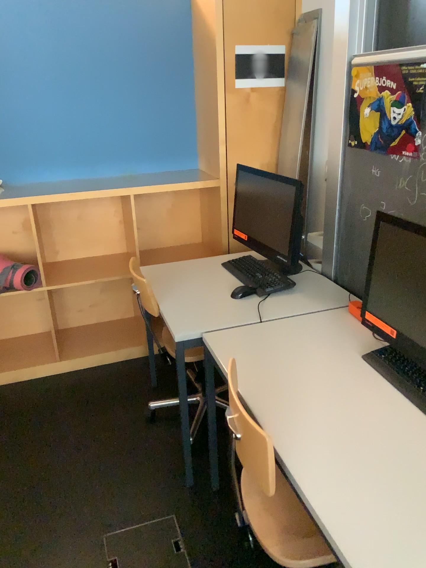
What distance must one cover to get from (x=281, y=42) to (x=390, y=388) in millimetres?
2018

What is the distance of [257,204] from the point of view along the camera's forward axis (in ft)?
7.39

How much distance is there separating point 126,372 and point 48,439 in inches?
24.9

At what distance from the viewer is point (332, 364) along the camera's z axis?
1.51m

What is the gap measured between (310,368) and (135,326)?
6.36 feet

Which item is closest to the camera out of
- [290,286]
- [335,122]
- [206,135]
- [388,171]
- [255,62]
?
[388,171]

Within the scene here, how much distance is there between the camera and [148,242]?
10.5ft

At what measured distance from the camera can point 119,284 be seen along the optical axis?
3332 mm

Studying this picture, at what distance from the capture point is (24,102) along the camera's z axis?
2705mm

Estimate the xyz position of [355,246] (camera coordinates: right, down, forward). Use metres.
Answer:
(0.60, -0.13, 1.98)

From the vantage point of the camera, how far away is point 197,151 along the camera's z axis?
301 cm

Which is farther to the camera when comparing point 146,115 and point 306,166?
point 146,115

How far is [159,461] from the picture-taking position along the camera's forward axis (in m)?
2.14

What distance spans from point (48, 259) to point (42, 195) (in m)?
0.57

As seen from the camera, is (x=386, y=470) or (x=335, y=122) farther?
(x=335, y=122)

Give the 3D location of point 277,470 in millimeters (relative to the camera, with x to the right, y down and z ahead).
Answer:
(167, 492, 1207)

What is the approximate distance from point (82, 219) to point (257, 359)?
1895 mm

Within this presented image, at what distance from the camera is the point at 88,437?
7.58 ft

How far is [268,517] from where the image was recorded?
1279 millimetres

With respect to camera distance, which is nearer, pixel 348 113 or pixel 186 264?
pixel 348 113

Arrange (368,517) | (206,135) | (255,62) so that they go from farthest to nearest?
1. (206,135)
2. (255,62)
3. (368,517)

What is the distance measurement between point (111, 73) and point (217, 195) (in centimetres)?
95

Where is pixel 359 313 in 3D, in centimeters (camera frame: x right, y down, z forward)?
(58, 14, 185)
